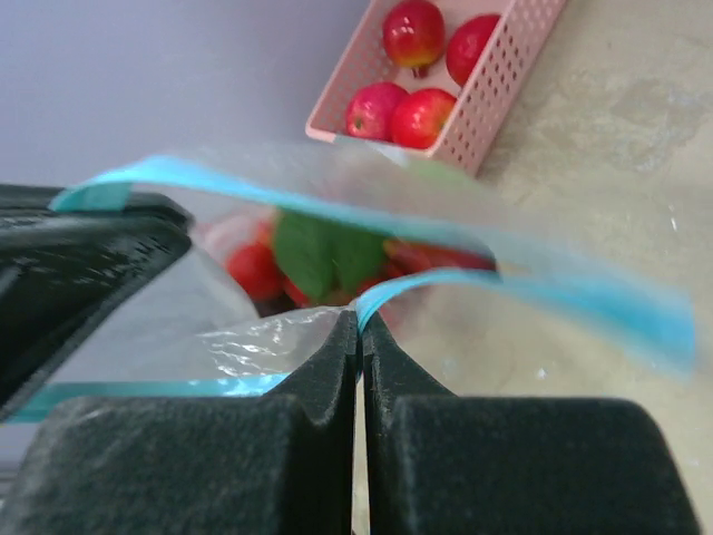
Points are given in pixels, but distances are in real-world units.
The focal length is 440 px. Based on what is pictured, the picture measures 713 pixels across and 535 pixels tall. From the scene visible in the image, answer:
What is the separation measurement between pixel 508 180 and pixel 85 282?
39.7cm

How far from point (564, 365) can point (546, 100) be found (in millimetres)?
260

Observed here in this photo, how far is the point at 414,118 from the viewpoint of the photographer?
43.1 cm

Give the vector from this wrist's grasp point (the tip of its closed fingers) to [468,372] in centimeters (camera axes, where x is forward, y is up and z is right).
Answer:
(24.1, -7.3, 9.5)

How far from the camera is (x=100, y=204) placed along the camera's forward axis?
10.1 cm

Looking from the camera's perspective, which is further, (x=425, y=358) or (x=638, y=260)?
(x=425, y=358)

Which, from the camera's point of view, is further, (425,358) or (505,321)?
(425,358)

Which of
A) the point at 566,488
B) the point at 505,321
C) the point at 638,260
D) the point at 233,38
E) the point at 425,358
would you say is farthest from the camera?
the point at 233,38

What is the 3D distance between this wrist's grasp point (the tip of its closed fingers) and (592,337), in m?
0.262

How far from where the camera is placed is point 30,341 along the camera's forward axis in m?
0.110

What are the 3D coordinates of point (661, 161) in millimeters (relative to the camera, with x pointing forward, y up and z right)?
(348, 90, 239)

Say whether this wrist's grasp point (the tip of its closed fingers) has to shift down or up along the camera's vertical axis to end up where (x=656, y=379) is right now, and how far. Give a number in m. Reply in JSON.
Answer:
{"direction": "down", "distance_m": 0.059}

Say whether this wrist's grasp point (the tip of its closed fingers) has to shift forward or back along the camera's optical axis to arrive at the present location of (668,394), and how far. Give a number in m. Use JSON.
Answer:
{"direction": "forward", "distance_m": 0.147}

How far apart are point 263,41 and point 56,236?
0.521 metres

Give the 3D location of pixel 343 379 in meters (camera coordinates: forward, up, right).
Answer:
(0.088, -0.021, -0.004)

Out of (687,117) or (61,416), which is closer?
(61,416)

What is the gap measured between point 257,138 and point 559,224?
39.7cm

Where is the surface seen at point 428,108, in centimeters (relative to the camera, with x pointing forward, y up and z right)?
(42.3, 16.0, 6.3)

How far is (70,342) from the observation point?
0.372 feet

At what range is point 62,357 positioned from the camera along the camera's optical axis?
0.114 meters

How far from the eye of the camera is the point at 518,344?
1.219 ft

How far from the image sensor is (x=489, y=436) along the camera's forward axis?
1.29 inches

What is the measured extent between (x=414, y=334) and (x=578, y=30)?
1.138 feet

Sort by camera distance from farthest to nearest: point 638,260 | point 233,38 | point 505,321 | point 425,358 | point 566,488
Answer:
point 233,38 → point 425,358 → point 505,321 → point 638,260 → point 566,488

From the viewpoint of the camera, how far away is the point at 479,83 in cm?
39.7

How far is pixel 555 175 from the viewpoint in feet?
1.312
